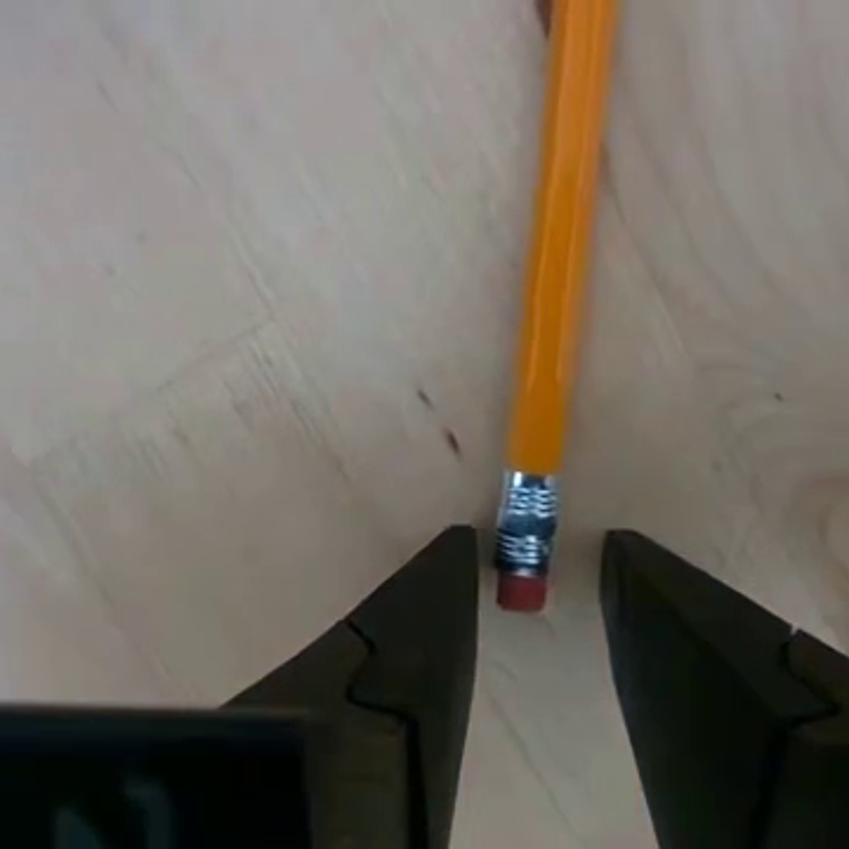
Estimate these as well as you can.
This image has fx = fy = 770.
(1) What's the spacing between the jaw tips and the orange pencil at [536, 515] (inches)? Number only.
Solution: 0.6
